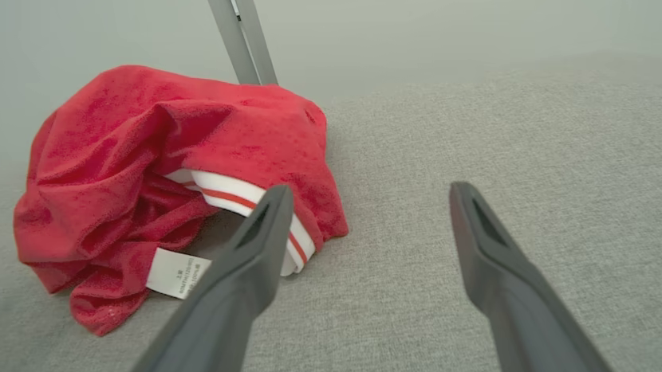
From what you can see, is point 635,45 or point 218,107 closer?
point 218,107

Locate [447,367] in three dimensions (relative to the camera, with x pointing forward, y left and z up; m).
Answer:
(0.183, -0.054, -0.084)

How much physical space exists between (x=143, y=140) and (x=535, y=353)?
0.209 m

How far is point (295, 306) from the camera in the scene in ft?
0.731

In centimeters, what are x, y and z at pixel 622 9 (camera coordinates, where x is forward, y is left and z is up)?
(67.0, -53.9, 32.7)

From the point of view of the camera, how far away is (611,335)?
6.96 inches

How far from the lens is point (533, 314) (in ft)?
0.228

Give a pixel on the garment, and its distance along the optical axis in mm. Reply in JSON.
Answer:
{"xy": [164, 158], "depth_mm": 228}

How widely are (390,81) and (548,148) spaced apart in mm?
501

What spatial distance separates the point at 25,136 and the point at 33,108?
0.072 meters

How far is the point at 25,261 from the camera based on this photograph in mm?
231

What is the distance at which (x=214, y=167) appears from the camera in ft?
0.693

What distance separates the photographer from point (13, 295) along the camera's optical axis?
0.916 ft

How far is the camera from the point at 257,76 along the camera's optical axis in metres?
0.760

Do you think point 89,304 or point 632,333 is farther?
point 89,304

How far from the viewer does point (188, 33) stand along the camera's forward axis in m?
0.712

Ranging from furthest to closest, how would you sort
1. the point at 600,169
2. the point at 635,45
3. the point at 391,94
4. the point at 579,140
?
the point at 635,45
the point at 391,94
the point at 579,140
the point at 600,169

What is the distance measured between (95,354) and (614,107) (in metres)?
0.415
